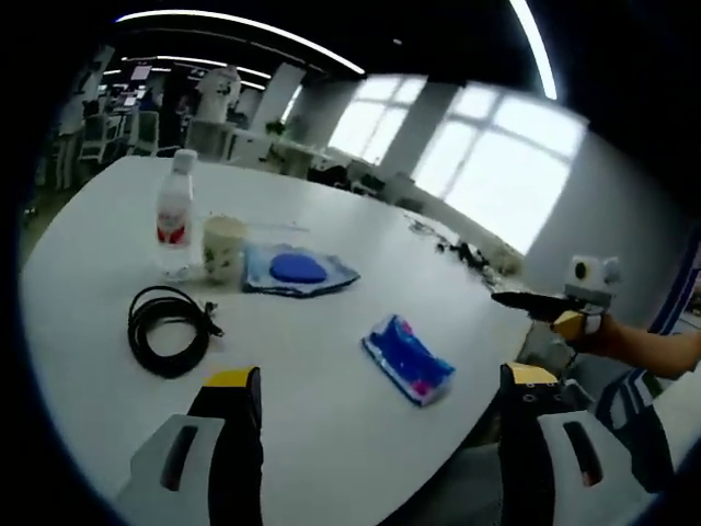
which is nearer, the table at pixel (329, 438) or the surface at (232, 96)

table at pixel (329, 438)

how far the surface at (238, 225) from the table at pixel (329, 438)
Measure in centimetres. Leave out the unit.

30.0

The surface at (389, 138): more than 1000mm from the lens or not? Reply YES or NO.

YES

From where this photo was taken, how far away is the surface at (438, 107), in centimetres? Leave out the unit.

250.7

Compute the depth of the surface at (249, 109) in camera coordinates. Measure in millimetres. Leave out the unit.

3749

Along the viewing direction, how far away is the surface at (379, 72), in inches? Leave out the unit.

127.5

